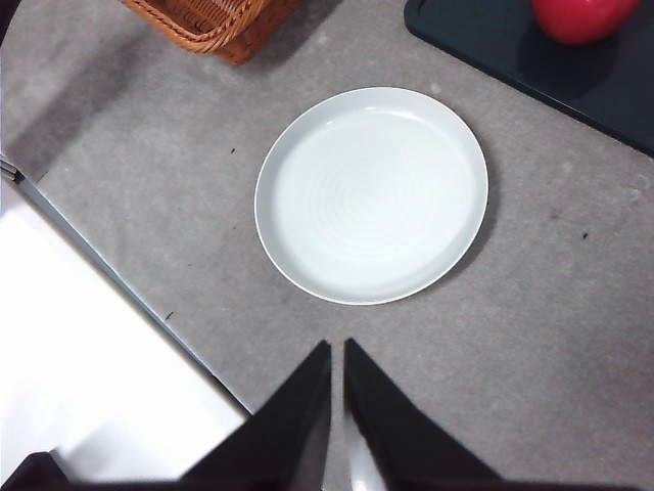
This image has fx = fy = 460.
1. How wide is the plate from the gripper's point of view? Give it in centimeters.
18.6 cm
2. Find the depth of the plate. Give it in centimeters.
37.6 cm
3. Which object has the greater depth, the tomato or the tray?
the tray
